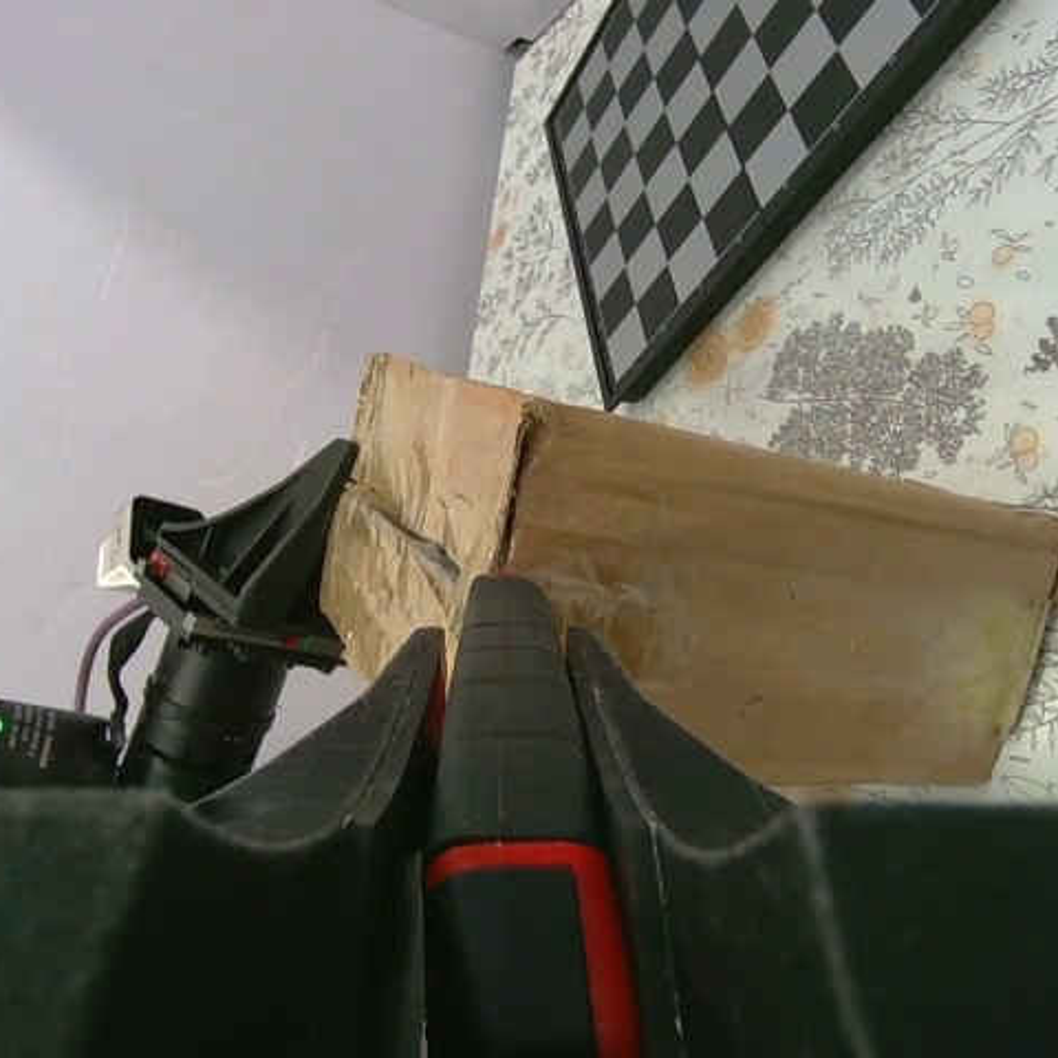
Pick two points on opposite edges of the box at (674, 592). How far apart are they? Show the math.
Real span ≈ 26.0 cm
Edges: (339, 511), (1027, 678)
Apparent span = sqrt((1027 - 339)^2 + (678 - 511)^2) = 708 px
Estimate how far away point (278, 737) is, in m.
0.813
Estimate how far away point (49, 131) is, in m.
0.722
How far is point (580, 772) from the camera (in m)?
0.094
